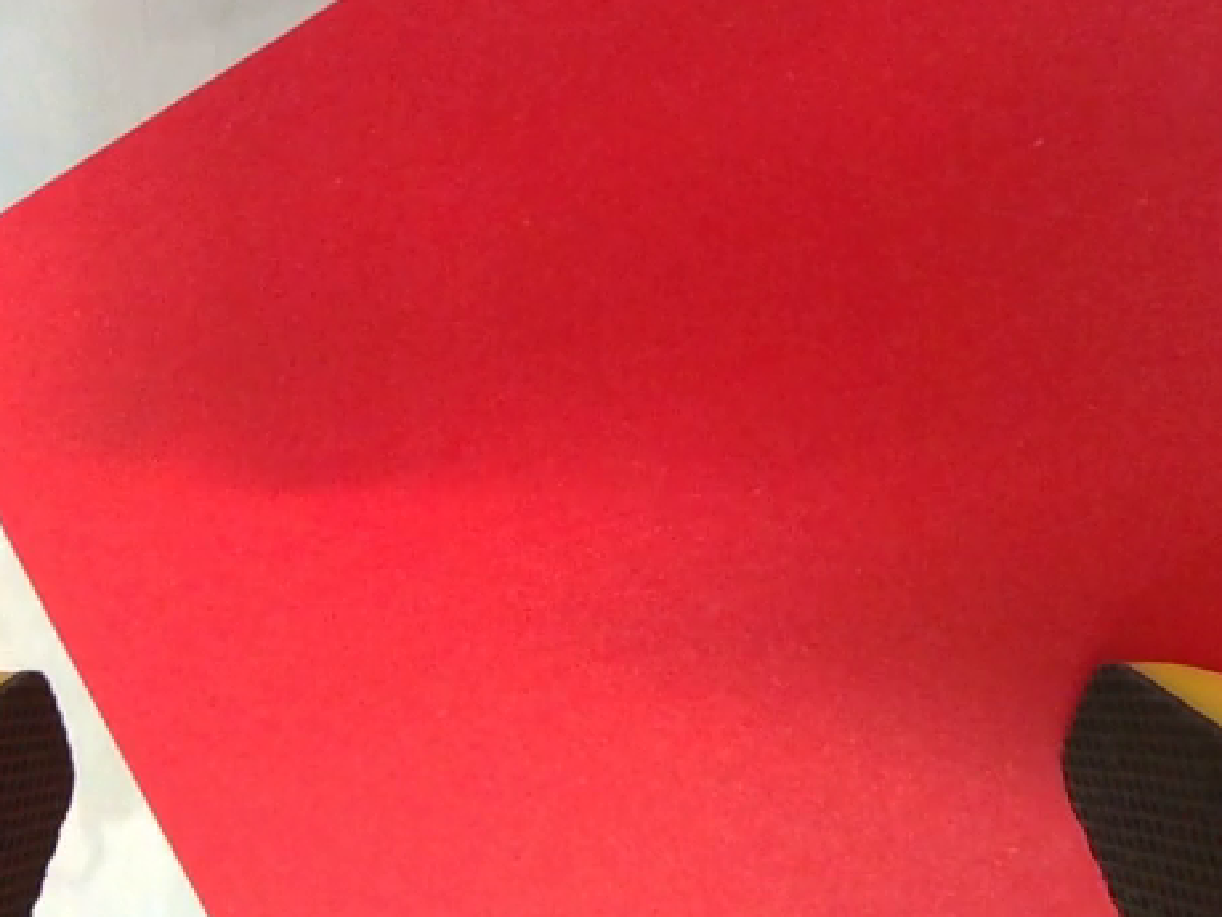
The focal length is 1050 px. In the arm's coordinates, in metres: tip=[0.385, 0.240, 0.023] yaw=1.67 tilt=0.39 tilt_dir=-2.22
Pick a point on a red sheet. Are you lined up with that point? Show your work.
Red sheet: pixel (593, 445)
Where the gripper would land: (605, 654)
Gap right in the image ≈ -0.001 m
Gap up in the image ≈ 0.022 m
Image right, in the arm's axes = (cos(yaw), sin(yaw)) = (cos(1.67), sin(1.67)) = (-0.099, 0.995)
Image up, in the arm's axes = (-sin(yaw), cos(yaw)) = (-0.995, -0.099)
Move = gap right · image right + gap up · image up = -0.001 · (-0.099, 0.995) + 0.022 · (-0.995, -0.099) = (-0.022, -0.003) m
Goal = tip + move = (0.385, 0.240) + (-0.022, -0.003) = (0.363, 0.237) m
Length of the move = √((-0.022)² + (-0.003)²) = 0.022 m
Lined up (within 0.02 m)? 0.022 ≥ 0.02, so no
